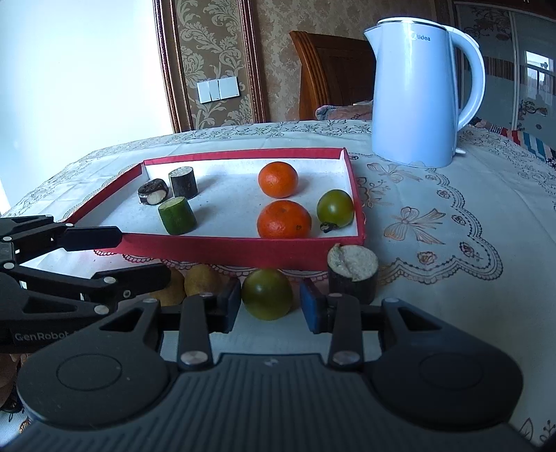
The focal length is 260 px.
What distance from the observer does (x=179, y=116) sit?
0.915 meters

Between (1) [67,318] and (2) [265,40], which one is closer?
(1) [67,318]

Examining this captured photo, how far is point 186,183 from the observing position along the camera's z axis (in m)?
0.306

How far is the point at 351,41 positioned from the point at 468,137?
3.628 ft

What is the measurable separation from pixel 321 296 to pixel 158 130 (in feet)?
3.374

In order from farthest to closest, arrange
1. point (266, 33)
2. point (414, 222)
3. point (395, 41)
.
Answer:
point (266, 33) → point (395, 41) → point (414, 222)

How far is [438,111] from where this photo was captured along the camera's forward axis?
11.80 inches

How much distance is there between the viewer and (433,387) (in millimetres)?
40

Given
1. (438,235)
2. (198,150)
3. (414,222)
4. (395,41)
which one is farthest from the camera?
(198,150)

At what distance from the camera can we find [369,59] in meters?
1.265

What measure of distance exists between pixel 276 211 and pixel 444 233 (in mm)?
161

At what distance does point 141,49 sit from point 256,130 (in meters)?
0.658

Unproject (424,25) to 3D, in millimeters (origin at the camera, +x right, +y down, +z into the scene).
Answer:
(217, -277, 237)

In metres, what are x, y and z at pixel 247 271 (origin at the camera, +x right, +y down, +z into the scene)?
(-0.018, 0.039, 0.200)

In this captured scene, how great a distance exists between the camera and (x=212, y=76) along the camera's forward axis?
915mm

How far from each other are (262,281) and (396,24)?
38.8 centimetres

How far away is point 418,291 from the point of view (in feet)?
0.522

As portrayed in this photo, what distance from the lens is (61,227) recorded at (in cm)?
14.9

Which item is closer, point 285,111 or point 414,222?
point 414,222

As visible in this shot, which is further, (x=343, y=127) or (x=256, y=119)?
(x=256, y=119)

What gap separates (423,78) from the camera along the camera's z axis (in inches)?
11.16

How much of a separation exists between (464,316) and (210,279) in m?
0.179

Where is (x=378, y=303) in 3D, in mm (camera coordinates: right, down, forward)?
(73, 56, 159)
